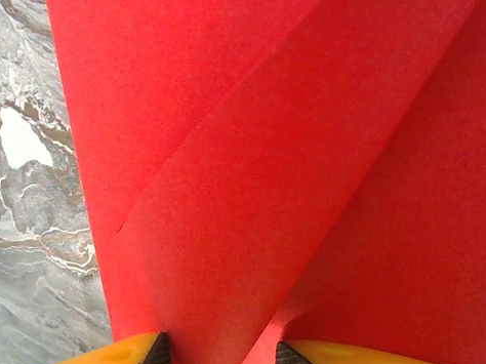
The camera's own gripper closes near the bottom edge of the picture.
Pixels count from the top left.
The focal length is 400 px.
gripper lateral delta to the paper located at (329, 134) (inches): right by 0.6
